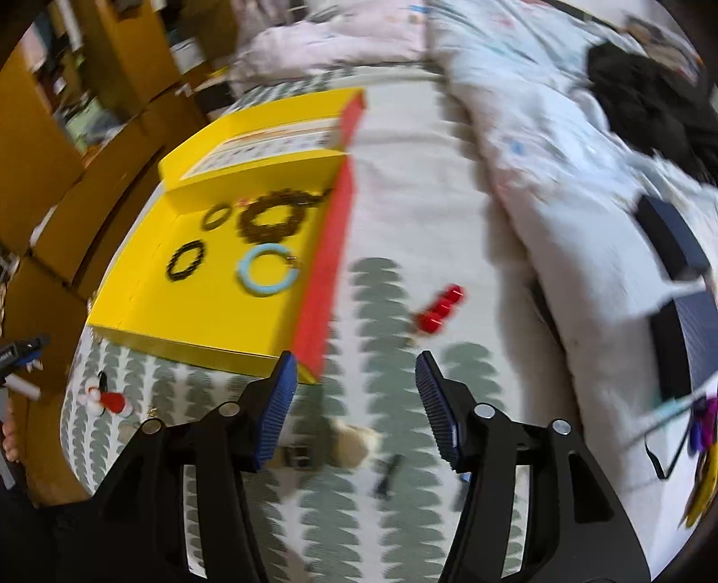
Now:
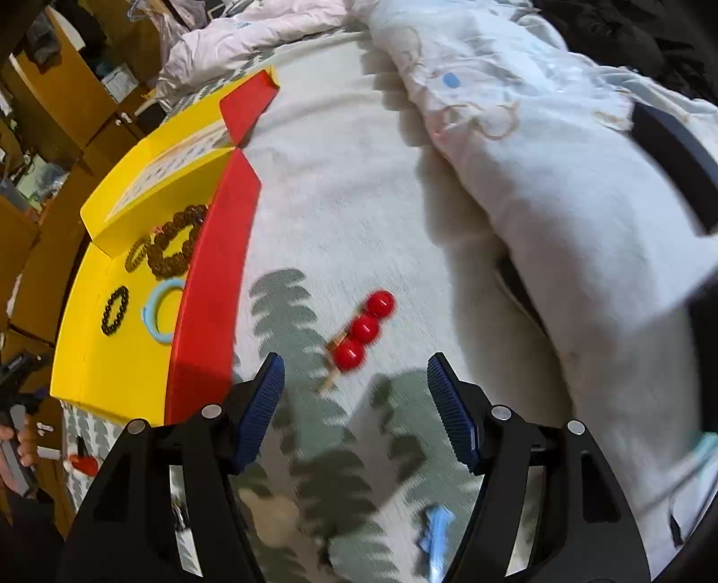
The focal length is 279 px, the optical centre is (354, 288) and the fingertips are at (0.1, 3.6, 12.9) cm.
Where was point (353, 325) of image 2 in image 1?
[435, 305]
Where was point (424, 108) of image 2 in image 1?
[493, 165]
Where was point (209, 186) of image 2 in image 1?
[313, 178]
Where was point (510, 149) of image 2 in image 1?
[552, 210]
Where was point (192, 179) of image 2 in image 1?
[294, 166]
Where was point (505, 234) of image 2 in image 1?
[538, 265]
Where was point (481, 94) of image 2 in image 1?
[538, 165]
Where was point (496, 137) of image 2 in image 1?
[544, 200]
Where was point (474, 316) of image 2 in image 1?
[511, 316]
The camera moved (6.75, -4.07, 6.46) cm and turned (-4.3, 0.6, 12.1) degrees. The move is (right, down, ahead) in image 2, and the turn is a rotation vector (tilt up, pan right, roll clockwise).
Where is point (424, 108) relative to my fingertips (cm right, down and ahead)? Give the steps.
In image 1: (493, 165)
Lens distortion: too large to triangulate
Depth by eye ≈ 21.3 cm
Right of the camera ≈ 6.5 cm
Down from the camera ≈ -16.6 cm
Offset = (right, down, depth) − fingertips = (6.5, -16.6, 21.3) − (0.1, 3.6, 12.9) = (6.4, -20.2, 8.4) cm
Would the fingertips close on that exact spot? no
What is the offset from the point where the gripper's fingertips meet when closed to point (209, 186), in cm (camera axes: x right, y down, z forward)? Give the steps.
In image 1: (313, 178)
Lens distortion: too large to triangulate
Depth by eye ≈ 26.2 cm
Right of the camera ≈ -16.0 cm
Down from the camera ≈ -11.2 cm
Offset = (right, down, depth) − fingertips = (-16.0, -11.2, 26.2) − (0.1, 3.6, 12.9) = (-16.1, -14.8, 13.3) cm
Would the fingertips close on that exact spot? no
